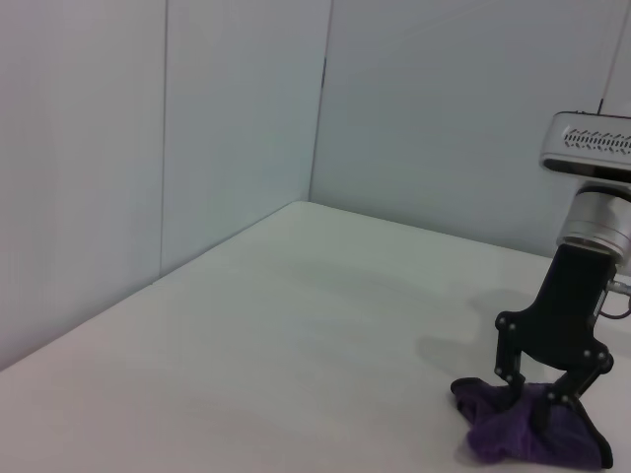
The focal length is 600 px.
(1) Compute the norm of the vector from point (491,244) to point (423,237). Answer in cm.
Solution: The distance is about 10.2 centimeters.
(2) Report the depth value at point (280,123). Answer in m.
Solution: Around 0.842 meters.
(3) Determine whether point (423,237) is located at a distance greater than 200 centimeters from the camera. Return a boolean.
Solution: false
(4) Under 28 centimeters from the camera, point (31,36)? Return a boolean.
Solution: false
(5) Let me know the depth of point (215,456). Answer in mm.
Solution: Approximately 425 millimeters.
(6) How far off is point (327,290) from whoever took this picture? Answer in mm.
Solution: That's 691 millimeters.
